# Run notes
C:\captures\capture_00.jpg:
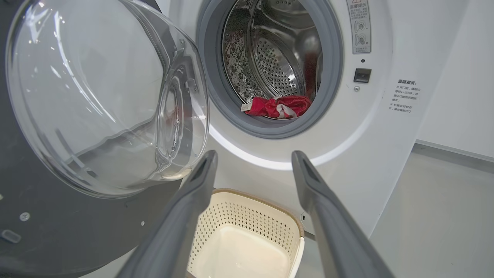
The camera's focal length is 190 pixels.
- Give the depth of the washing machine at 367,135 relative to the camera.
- 0.300 m
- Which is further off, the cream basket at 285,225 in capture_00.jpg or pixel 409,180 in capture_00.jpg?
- Pixel 409,180 in capture_00.jpg
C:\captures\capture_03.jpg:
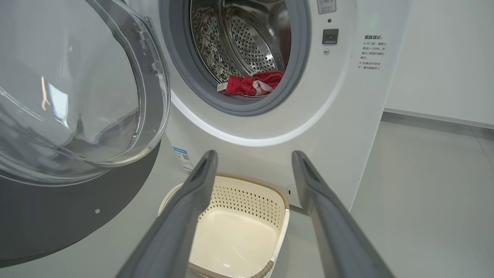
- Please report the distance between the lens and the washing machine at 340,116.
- 0.318 m
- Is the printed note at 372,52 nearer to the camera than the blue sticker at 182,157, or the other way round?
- The printed note
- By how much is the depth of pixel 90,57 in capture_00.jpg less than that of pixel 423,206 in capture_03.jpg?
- 0.338 m
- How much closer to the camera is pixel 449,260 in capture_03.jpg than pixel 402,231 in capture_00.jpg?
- 0.123 m
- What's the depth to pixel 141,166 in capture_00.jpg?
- 0.226 m
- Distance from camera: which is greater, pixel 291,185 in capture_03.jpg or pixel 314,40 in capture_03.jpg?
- Pixel 291,185 in capture_03.jpg
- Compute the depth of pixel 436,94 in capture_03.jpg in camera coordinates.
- 0.674 m
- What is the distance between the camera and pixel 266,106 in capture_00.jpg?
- 0.490 m
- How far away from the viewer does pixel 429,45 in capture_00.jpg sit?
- 0.210 m
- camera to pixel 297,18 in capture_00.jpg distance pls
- 0.593 m
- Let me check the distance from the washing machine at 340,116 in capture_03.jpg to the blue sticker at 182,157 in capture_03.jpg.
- 0.524 m
